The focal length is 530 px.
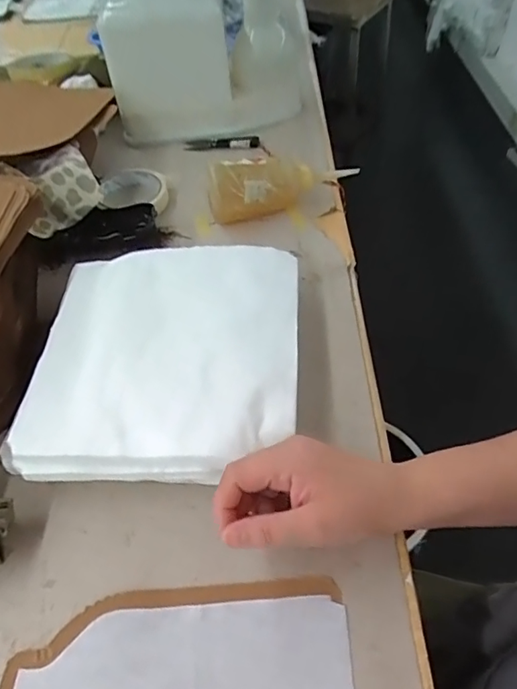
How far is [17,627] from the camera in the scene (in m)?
0.349

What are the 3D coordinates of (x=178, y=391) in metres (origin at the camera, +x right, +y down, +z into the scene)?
(-0.060, 0.035, 0.393)

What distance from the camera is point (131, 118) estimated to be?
0.685 meters

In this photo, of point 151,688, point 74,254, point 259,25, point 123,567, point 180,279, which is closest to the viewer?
point 151,688

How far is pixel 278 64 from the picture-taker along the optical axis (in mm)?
715

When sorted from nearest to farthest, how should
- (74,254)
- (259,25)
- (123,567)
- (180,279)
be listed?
1. (123,567)
2. (180,279)
3. (74,254)
4. (259,25)

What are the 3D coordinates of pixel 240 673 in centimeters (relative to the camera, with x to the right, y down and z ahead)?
(-1.1, 20.4, 32.3)

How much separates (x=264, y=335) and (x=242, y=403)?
73 millimetres

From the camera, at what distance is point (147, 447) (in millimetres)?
374

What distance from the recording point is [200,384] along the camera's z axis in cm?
39.5

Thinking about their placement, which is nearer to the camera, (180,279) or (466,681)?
(466,681)

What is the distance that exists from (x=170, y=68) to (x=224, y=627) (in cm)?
66.0

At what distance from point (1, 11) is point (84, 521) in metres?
1.113

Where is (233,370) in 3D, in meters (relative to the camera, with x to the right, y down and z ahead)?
(-0.019, 0.020, 0.405)

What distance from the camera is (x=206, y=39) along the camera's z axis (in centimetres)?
64.5

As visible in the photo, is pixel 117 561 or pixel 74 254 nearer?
pixel 117 561

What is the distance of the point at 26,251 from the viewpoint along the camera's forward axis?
22.06 inches

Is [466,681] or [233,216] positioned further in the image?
[233,216]

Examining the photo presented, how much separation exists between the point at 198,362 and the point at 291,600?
18.0 cm

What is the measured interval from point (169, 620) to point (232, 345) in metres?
0.201

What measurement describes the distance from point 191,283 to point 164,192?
0.221 m

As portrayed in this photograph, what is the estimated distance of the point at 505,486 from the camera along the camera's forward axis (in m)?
0.348

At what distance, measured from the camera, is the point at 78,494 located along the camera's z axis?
1.332 feet
